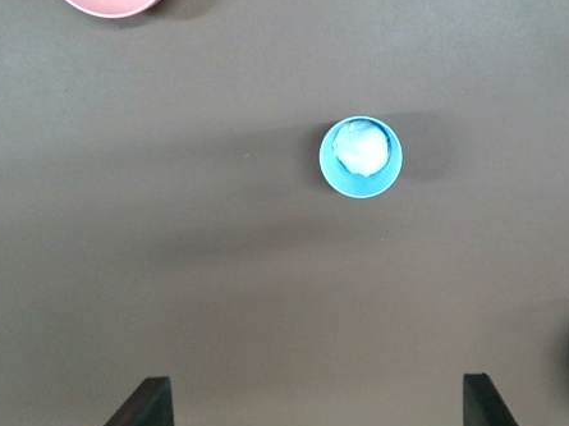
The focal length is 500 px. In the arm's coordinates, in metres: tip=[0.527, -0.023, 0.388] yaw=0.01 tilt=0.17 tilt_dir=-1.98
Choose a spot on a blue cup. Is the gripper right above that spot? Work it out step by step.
Blue cup: at (356, 186)
Spot straight below the gripper: (362, 164)
Offset right in the picture ≈ -0.006 m
Offset up in the picture ≈ -0.021 m
Picture right, in the arm's axes = (cos(yaw), sin(yaw)) = (cos(0.01), sin(0.01)) = (1.000, 0.010)
Picture up, in the arm's axes = (-sin(yaw), cos(yaw)) = (-0.010, 1.000)
Move = offset right × picture right + offset up × picture up = -0.006 × (1.000, 0.010) + (-0.021) × (-0.010, 1.000) = (-0.006, -0.021) m
New position = tip + move = (0.527, -0.023) + (-0.006, -0.021) = (0.521, -0.044) m
Length of the move = √((-0.006)² + (-0.021)²) = 0.022 m
Lined up (within 0.02 m)? 0.022 ≥ 0.02, so no
